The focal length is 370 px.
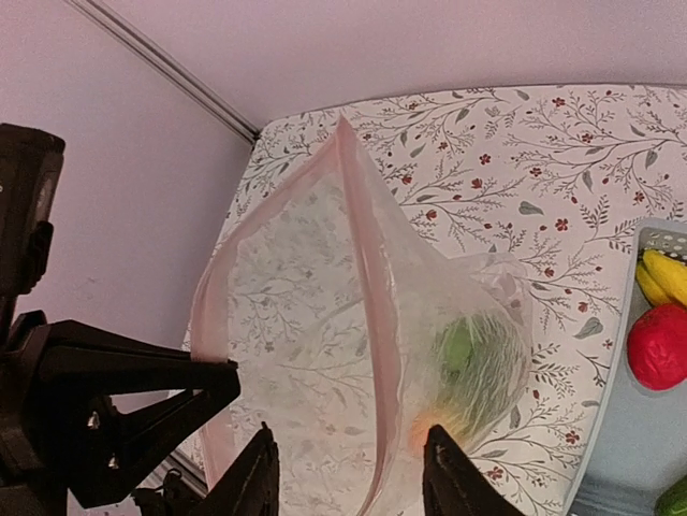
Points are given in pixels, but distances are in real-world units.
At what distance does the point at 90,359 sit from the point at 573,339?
401 mm

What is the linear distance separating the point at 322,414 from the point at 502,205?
13.87 inches

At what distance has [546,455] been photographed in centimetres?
29.6

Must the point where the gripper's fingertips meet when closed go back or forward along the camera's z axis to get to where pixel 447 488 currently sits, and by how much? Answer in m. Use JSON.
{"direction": "back", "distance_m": 0.025}

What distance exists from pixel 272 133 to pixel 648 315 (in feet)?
2.414

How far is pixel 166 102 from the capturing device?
64.0 cm

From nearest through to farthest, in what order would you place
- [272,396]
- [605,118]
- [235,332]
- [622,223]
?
1. [622,223]
2. [605,118]
3. [272,396]
4. [235,332]

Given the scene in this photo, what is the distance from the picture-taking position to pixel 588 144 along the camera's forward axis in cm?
38.4

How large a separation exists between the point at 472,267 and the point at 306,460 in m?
0.329

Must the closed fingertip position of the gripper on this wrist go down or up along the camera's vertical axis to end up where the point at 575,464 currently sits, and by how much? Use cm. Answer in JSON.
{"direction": "down", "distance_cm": 15.7}

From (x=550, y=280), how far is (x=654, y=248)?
0.124 metres

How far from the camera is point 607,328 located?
310mm

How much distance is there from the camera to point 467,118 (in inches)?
19.68

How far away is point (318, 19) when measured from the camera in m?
0.478

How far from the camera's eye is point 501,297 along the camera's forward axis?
0.387 metres

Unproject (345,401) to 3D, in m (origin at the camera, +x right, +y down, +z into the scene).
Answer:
(0.000, 0.184, 0.441)

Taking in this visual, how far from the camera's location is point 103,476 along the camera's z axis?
0.316 feet

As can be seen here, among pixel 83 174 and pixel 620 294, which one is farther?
pixel 83 174

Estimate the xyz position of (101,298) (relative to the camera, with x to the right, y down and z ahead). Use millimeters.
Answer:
(-441, 76, 558)

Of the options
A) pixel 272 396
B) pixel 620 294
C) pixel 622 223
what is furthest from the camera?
pixel 272 396

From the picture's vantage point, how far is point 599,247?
342mm

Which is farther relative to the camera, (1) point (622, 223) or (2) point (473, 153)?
(2) point (473, 153)

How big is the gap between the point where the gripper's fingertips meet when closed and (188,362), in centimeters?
7.3

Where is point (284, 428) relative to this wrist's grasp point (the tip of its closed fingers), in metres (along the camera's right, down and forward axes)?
(-0.086, 0.188, 0.376)

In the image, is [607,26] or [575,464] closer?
[575,464]

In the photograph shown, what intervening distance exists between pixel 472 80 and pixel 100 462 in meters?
0.616

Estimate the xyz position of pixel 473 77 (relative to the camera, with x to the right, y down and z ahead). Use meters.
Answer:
(0.202, -0.279, 0.504)
